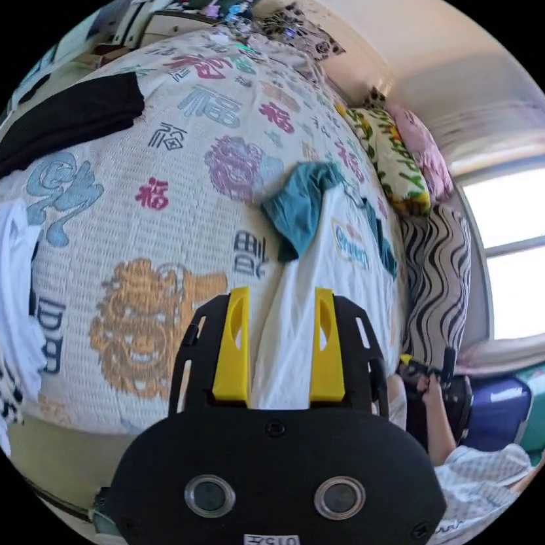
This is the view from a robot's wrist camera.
Estimate how far from the lens pixel (396, 202) is. 91.3cm
Can you tell if pixel (270, 276) is closer to the camera than pixel (326, 142)? yes
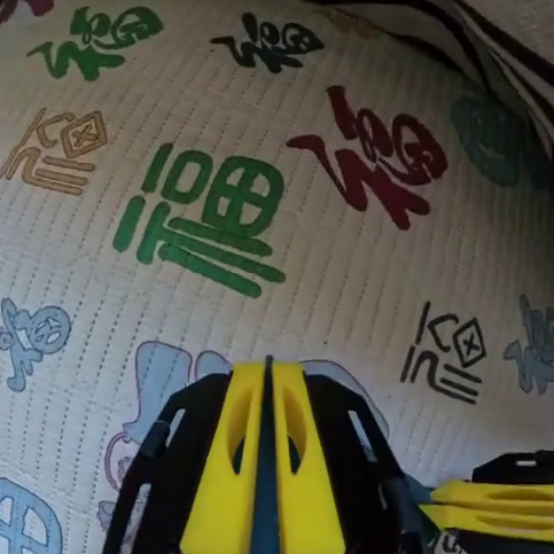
Estimate how far from the lens pixel (228, 196) is. 19.4cm
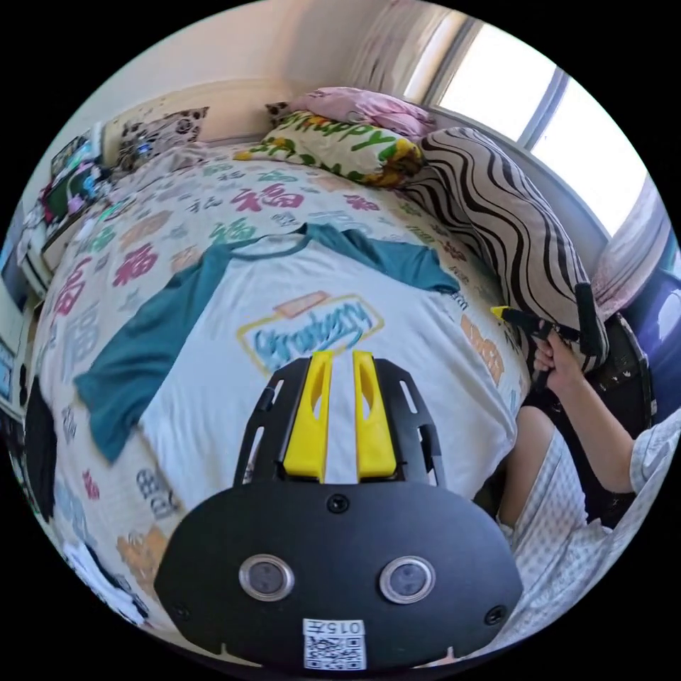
Estimate how far from the lens pixel (313, 325) is. 28.7cm
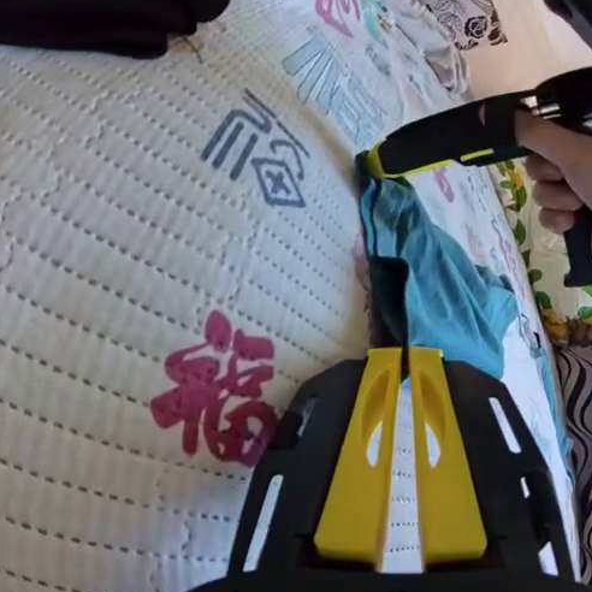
Estimate how far from the lens pixel (414, 61) is. 71.9cm
